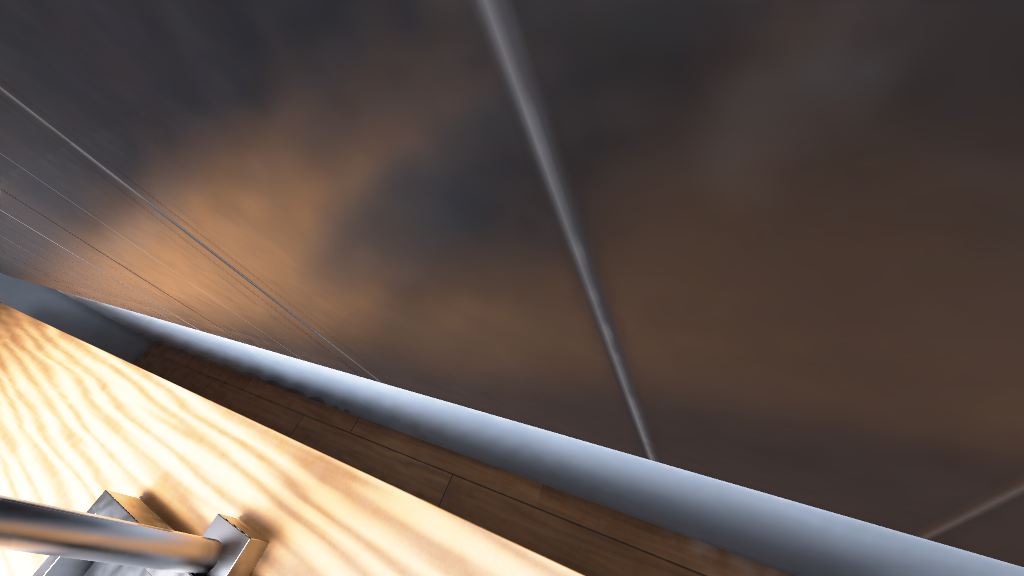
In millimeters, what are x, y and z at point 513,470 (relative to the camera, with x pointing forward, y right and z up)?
(1449, 5, -662)

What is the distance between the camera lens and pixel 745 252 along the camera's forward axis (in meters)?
0.183

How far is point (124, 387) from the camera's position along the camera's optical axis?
116.2cm

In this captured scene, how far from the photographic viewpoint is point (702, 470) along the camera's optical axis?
0.447 metres

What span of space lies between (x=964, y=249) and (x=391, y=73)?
0.771 feet

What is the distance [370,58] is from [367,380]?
3.556ft

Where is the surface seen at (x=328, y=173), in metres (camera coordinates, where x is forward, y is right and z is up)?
(0.259, -0.119, 0.074)

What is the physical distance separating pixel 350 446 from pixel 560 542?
107.0 centimetres

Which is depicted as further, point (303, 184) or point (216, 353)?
point (216, 353)

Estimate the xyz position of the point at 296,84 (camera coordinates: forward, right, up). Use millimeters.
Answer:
(206, -111, 105)

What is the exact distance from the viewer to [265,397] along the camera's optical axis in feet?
7.545

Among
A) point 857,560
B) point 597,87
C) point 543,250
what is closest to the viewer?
point 597,87

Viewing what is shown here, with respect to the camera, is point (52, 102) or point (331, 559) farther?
point (331, 559)

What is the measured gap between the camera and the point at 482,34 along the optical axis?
14.9 centimetres

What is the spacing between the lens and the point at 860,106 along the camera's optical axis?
0.122 meters

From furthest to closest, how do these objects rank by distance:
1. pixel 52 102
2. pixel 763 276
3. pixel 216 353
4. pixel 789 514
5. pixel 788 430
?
1. pixel 216 353
2. pixel 789 514
3. pixel 52 102
4. pixel 788 430
5. pixel 763 276

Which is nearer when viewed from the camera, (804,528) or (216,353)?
(804,528)

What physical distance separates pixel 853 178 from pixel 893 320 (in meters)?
0.087

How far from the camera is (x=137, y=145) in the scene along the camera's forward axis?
33.2 centimetres

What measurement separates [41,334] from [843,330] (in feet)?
8.609

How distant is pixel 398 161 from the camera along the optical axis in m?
0.224

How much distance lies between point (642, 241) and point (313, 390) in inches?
75.72

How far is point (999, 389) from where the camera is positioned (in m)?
0.191
